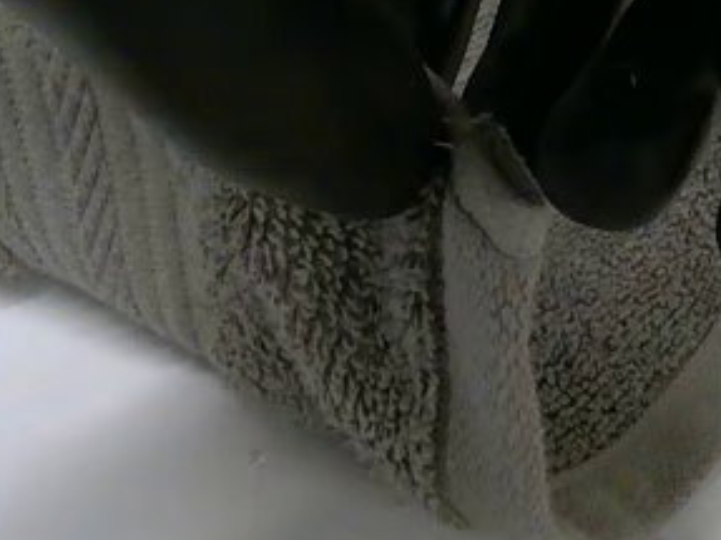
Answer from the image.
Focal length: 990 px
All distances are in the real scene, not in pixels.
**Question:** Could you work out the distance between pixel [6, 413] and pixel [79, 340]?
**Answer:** about 17 mm

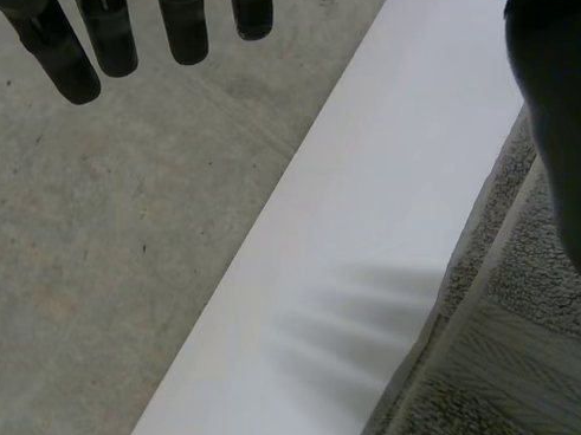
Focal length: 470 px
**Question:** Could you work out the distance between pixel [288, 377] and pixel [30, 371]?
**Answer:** about 310 mm

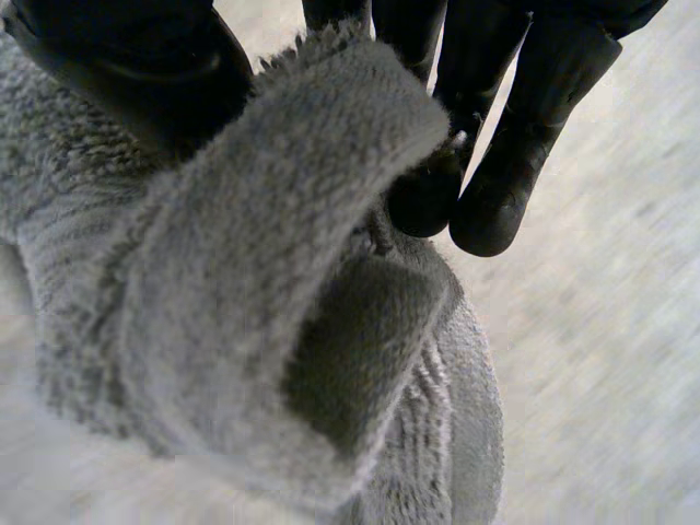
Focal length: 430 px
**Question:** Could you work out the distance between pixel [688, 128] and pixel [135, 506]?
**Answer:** about 925 mm

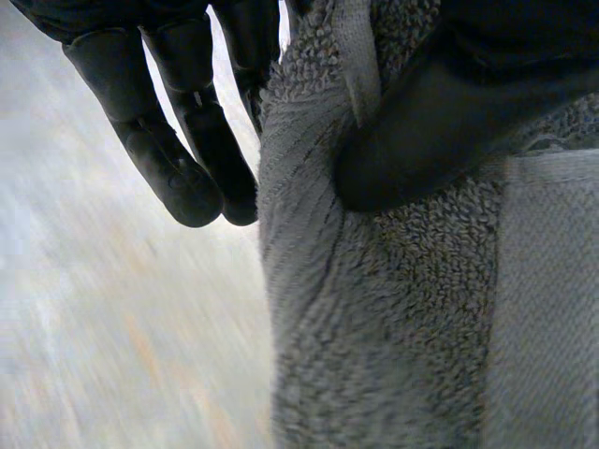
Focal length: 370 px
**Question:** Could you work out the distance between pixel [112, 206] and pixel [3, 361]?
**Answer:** about 278 mm

